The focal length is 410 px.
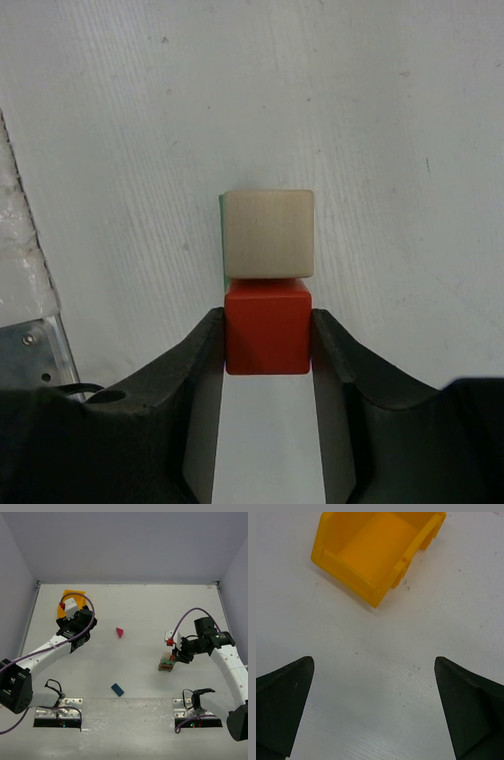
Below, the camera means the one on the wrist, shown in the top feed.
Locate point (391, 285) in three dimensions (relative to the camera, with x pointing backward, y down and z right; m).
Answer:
(-0.290, 0.024, 0.100)

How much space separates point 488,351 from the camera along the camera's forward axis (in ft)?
0.974

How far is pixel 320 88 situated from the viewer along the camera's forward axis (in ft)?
0.895

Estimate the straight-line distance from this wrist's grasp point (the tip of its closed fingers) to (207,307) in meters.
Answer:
0.148

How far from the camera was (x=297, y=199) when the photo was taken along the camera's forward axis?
0.140 meters

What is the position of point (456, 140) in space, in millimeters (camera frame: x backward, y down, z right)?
(-277, -77, 142)

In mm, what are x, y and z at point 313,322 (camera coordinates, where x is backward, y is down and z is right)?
(-128, 22, 19)

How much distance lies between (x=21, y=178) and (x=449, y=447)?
0.991 ft

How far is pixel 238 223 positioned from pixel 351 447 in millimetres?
88

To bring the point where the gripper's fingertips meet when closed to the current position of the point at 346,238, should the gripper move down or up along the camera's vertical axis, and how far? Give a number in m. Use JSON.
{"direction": "up", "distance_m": 0.030}

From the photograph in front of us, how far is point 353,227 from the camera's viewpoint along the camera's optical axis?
0.285 metres

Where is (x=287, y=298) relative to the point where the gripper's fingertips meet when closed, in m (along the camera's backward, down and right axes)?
(0.018, -0.005, 0.004)

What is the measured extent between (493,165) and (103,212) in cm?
27.0

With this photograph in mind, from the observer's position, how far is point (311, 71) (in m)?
0.271

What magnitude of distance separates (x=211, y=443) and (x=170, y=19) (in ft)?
0.856

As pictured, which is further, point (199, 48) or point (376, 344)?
point (376, 344)

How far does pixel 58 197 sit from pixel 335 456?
0.256m

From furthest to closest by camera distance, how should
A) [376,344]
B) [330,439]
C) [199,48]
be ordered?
1. [376,344]
2. [199,48]
3. [330,439]

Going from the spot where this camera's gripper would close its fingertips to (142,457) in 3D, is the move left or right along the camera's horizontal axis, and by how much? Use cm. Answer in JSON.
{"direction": "left", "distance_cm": 2.2}

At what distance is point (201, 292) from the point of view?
0.289 m

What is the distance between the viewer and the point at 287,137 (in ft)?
0.909

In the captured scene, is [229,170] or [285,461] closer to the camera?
[229,170]

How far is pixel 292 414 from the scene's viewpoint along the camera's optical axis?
30.1 centimetres

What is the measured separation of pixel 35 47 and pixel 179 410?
282mm

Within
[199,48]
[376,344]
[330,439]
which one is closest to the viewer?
[330,439]

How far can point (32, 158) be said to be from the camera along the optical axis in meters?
0.277

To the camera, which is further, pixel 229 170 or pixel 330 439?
pixel 229 170
